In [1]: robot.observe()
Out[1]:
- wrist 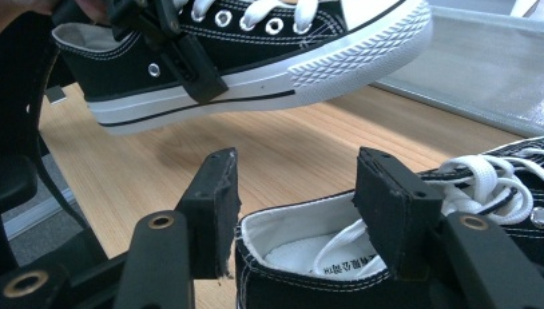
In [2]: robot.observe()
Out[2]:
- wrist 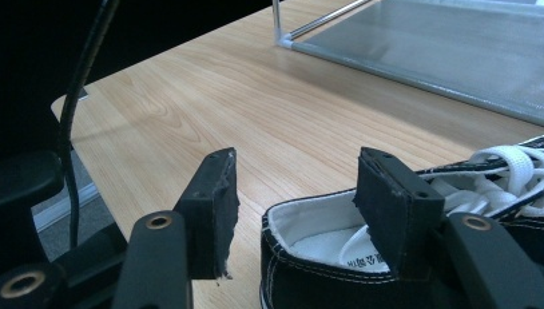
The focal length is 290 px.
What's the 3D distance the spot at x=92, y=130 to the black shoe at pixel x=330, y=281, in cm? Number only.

33.9

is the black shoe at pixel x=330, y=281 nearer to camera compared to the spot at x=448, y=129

Yes

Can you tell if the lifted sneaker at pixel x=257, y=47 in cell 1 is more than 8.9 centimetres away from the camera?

Yes

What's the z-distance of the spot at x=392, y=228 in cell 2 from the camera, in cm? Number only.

7.8

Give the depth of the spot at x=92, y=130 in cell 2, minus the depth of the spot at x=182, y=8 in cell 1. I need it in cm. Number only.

16.6

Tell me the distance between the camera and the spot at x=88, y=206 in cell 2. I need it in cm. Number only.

113.1

